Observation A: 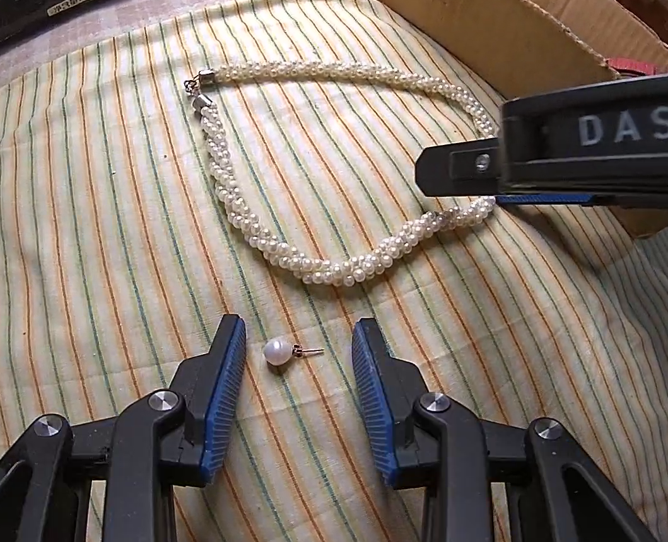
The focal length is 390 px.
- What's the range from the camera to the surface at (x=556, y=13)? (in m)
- Around 0.241 meters.
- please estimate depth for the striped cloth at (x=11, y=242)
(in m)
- Around 0.115 meters.
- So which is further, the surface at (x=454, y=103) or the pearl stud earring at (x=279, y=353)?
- The surface at (x=454, y=103).
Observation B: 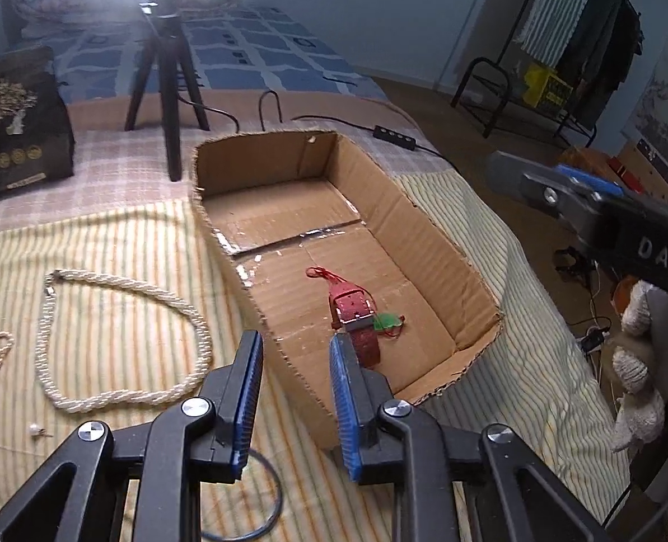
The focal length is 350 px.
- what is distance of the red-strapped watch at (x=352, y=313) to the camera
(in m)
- Around 0.228 meters.
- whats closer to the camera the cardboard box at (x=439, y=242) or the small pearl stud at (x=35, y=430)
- The small pearl stud.
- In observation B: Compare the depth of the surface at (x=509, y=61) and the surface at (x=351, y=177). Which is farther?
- The surface at (x=509, y=61).
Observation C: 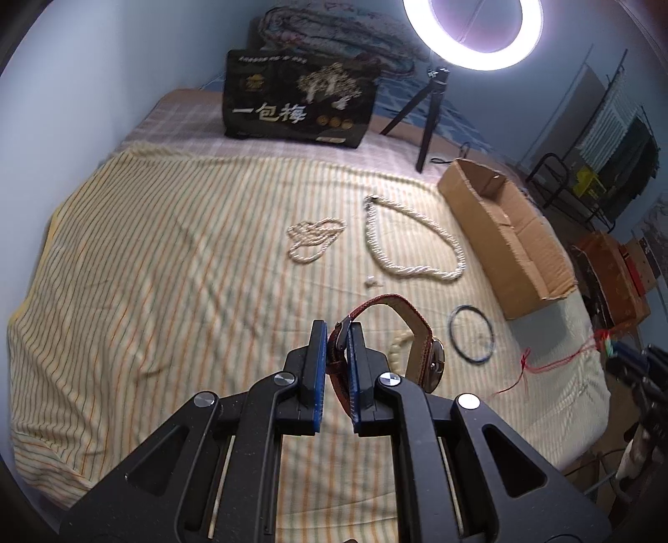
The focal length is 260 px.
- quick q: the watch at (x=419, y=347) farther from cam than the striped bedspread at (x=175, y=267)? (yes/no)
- No.
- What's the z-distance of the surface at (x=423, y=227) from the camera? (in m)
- Around 0.335 meters.
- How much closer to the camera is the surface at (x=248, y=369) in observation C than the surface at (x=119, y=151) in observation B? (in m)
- 0.143 meters.
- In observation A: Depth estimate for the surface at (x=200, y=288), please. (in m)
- Around 0.125 meters.
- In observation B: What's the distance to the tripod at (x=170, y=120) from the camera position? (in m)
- Around 0.305 meters.
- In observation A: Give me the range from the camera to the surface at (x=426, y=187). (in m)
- Around 0.140 meters.
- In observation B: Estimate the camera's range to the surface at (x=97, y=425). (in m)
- Around 0.061 meters.
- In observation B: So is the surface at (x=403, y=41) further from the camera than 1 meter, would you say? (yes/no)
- Yes.
